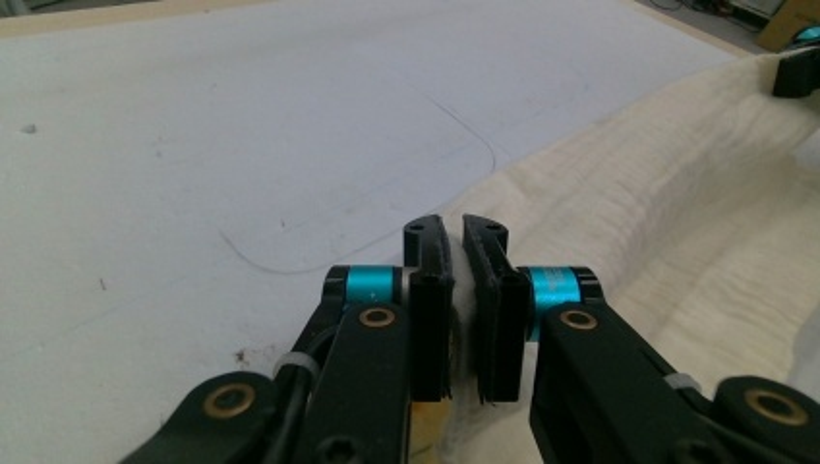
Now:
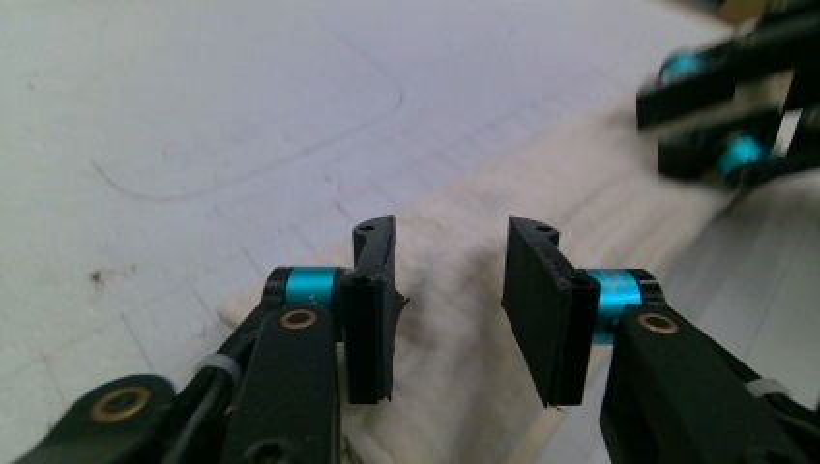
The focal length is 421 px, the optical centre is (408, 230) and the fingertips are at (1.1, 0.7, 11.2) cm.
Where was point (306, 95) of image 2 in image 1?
[404, 160]
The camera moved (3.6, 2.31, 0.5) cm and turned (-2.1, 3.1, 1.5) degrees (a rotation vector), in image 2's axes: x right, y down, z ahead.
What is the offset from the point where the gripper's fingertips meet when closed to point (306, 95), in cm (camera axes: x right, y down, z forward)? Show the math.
Same point in image 1: (404, 160)
Lens distortion: small
Without the rotation = (404, 160) rotated by (2.1, -3.1, -1.5) degrees = (379, 144)
Disparity in x = 379 - 306 = 73 px
Pixels from centre = 379 - 408 = -29 px
Depth = (focal length * move right - pixels from centre * move ahead) / disparity = (421 * 3.6 - (-29) * 0.5) / 73 = (1515.6 - (-14.5)) / 73 = 1530.1 / 73 = 21.0 cm
Right of the camera = (x - centre x) * depth / focal length = (306 - 408) * 21.0 / 421 = -5.1 cm
Down from the camera = (y - centre y) * depth / focal length = (95 - 230) * 21.0 / 421 = -6.7 cm
From the fingertips = (right, down, depth) - fingertips = (-5.1, -6.7, 21.0) - (1.1, 0.7, 11.2) = (-6.2, -7.4, 9.8) cm
Between the fingers? no
